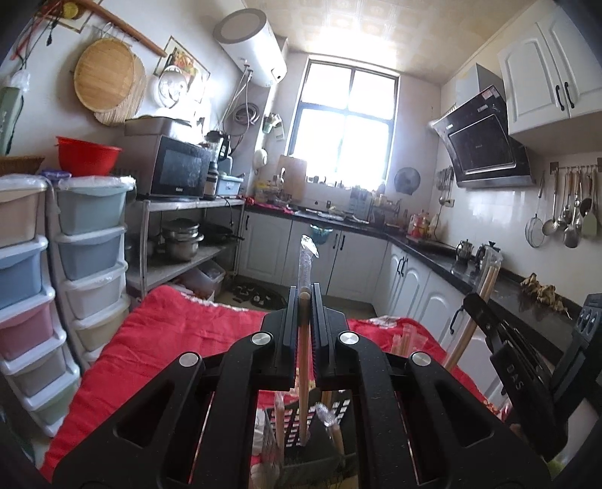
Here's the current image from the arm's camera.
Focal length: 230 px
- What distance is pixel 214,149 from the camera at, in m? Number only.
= 1.29
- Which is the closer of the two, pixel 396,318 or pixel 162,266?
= pixel 396,318
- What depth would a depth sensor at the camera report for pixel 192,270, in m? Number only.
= 1.37
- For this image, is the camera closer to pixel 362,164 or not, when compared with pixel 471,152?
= No
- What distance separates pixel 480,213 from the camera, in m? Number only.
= 1.33
